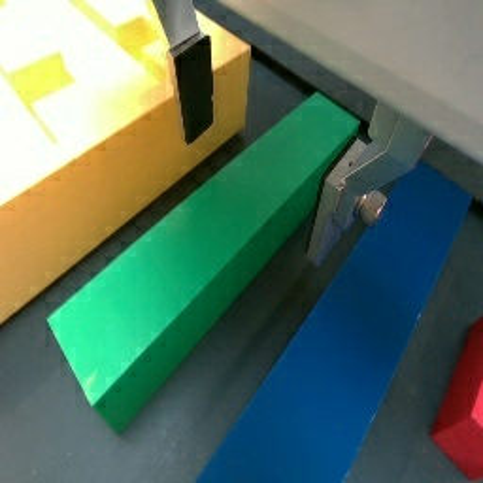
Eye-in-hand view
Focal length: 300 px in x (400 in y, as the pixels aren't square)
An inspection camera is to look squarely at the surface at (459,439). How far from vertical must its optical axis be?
89°
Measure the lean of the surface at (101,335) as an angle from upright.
90°
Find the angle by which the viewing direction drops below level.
52°
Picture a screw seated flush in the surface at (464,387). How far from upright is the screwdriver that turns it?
89°
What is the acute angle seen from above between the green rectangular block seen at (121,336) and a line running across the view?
46°
